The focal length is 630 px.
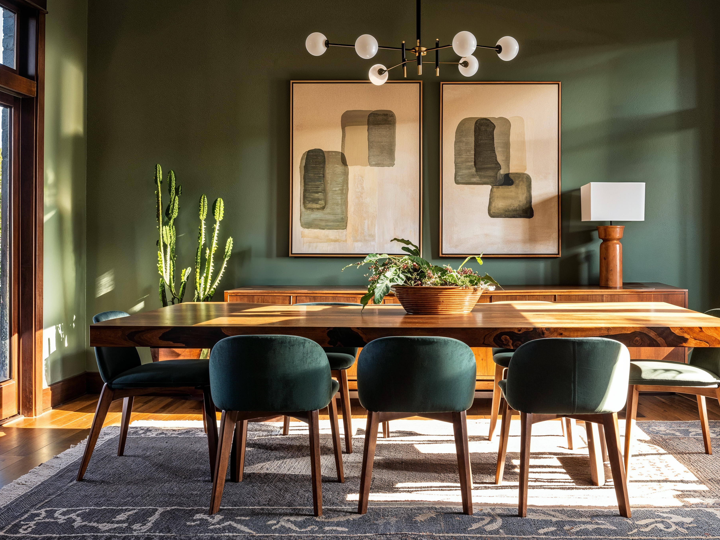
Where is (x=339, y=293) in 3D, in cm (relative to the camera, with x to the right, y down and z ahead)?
(-13, 16, 441)

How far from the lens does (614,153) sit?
467 cm

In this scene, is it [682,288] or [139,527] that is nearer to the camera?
[139,527]

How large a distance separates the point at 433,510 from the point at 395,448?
85 cm

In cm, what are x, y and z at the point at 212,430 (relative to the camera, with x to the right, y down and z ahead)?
(-68, 75, 302)

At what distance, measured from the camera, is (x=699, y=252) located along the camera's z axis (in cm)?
460

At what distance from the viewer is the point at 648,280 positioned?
4.67 m

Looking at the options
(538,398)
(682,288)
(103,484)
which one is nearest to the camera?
(538,398)

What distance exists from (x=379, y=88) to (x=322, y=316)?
250 centimetres

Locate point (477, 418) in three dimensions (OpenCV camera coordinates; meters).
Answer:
(0.76, 0.95, 3.97)

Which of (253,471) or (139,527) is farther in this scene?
(253,471)

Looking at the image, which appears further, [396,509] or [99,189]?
[99,189]

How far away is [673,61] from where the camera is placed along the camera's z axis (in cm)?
461

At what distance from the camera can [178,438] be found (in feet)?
12.1

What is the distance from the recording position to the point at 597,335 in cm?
244

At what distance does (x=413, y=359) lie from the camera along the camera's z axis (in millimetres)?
2348

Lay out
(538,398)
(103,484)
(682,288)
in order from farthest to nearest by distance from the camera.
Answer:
(682,288) > (103,484) > (538,398)

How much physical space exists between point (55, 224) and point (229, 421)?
115 inches

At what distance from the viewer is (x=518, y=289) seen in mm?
4345

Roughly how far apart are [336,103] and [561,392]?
3.25m

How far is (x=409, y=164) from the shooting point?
4816 mm

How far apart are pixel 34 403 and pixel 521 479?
11.3ft

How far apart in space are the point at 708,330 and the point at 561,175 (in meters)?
2.52
